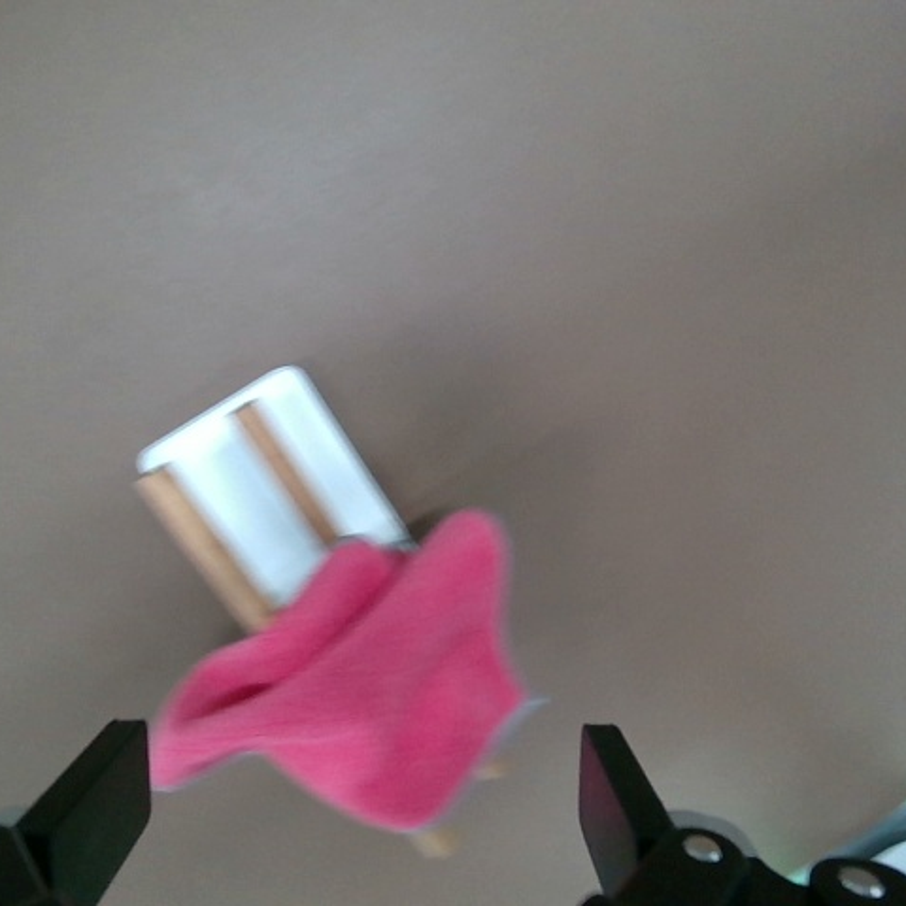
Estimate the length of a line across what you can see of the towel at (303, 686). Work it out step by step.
True span ~ 17.2 cm
Opposite edges: (167, 702), (508, 663)
Span in pixels = sqrt((508 - 167)**2 + (702 - 663)**2) = 343 px
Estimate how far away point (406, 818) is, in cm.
34.8
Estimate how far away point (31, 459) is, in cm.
41.1
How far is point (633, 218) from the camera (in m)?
0.444
